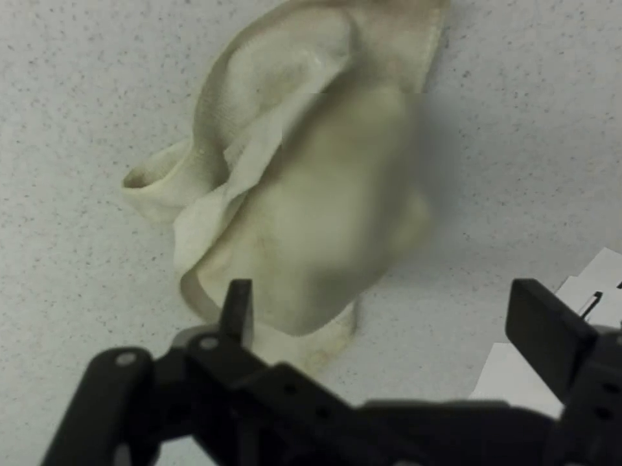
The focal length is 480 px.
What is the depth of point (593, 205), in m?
0.312
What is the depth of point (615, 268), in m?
0.345
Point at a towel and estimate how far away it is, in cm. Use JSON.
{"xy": [286, 195], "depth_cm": 21.8}
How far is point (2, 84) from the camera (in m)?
0.223
